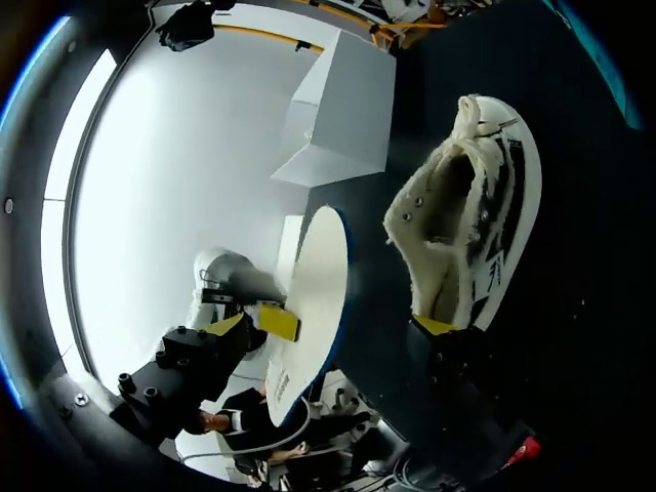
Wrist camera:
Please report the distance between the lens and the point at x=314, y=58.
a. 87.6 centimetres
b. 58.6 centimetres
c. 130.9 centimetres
c. 130.9 centimetres
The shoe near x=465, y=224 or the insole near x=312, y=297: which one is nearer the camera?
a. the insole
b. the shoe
b. the shoe
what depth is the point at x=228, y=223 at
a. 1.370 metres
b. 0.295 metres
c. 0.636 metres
a. 1.370 metres
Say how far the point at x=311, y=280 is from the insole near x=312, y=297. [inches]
0.6 inches
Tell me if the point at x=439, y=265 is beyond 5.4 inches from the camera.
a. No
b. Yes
b. Yes
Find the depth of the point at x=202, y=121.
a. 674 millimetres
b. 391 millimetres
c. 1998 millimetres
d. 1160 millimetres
d. 1160 millimetres
